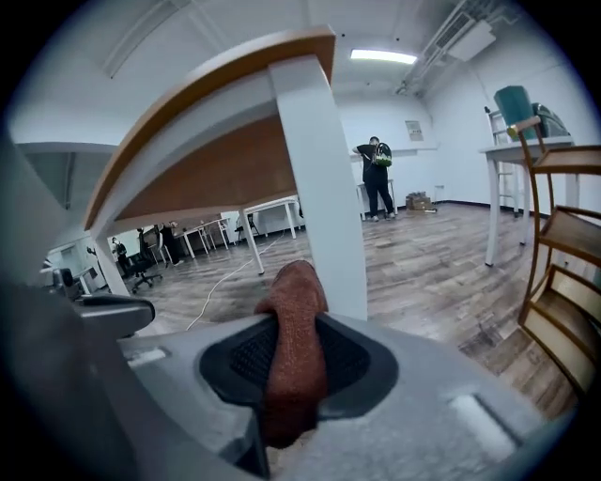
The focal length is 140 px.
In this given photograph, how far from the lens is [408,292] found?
663 mm

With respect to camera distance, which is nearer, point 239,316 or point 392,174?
point 239,316

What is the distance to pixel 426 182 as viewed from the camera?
2769mm

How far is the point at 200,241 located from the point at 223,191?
434.1cm

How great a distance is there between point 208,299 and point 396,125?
4.716 m

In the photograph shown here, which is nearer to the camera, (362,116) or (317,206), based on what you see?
(317,206)

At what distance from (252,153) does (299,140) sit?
0.723ft

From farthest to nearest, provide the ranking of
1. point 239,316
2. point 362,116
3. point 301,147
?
1. point 362,116
2. point 239,316
3. point 301,147

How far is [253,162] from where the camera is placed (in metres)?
0.331

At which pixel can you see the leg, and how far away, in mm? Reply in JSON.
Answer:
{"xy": [324, 189], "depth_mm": 113}

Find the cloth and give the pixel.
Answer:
[296,330]

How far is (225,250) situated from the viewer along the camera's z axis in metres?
3.122

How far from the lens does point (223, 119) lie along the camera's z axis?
0.103 m

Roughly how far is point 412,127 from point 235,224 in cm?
517.8

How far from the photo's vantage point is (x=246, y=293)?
1081 mm

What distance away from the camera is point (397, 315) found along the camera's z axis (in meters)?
0.555

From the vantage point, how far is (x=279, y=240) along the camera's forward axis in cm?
280.7

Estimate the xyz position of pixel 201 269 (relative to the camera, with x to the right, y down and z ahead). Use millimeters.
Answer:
(-1711, 464, 2072)

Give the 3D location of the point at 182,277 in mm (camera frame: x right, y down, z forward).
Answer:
(-1934, 578, 1841)
